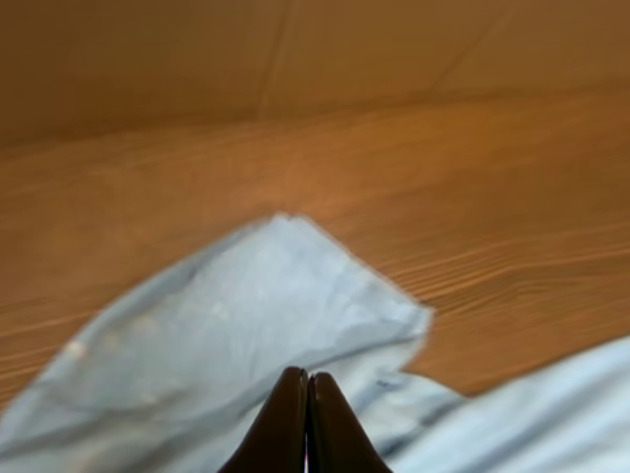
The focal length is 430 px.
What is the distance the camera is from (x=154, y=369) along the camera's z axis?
239 mm

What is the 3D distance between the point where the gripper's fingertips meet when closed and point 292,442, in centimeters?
3.4

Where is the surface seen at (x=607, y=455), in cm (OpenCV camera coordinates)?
(20.5, 15.4, 29.8)

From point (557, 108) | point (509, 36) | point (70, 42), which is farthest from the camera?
point (557, 108)

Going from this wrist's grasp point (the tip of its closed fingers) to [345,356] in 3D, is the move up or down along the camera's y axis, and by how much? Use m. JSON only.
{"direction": "down", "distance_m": 0.041}

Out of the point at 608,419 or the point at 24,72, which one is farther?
the point at 608,419

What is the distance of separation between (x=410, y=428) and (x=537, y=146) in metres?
0.254

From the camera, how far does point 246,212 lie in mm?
281

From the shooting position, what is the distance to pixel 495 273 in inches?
12.46

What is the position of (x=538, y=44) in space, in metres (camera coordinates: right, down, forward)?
(0.163, -0.140, 0.309)

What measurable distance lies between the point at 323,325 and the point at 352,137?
0.461ft

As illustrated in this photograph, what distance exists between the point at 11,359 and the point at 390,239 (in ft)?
0.784

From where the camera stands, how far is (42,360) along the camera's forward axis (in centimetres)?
22.9

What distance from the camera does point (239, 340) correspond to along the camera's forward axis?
254 millimetres

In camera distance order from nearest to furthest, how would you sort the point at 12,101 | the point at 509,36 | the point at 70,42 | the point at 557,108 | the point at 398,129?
the point at 70,42 → the point at 12,101 → the point at 509,36 → the point at 398,129 → the point at 557,108

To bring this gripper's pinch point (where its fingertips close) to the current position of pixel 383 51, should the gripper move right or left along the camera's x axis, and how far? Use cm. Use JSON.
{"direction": "right", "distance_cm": 4.6}

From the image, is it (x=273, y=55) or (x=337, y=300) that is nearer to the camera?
(x=273, y=55)

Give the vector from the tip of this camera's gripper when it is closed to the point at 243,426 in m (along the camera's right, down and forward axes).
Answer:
(-0.039, 0.074, 0.146)

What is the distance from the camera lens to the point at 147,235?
26.1cm

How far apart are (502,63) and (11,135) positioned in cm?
34.3

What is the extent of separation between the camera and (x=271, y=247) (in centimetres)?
27.0

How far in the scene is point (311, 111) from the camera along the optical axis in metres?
0.315

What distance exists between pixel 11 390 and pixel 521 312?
32.8 centimetres

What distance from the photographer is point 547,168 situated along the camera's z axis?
357 millimetres

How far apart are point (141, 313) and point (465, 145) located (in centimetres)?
26.8

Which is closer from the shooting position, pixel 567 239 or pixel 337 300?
pixel 337 300

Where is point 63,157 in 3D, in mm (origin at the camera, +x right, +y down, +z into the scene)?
(-156, -49, 261)
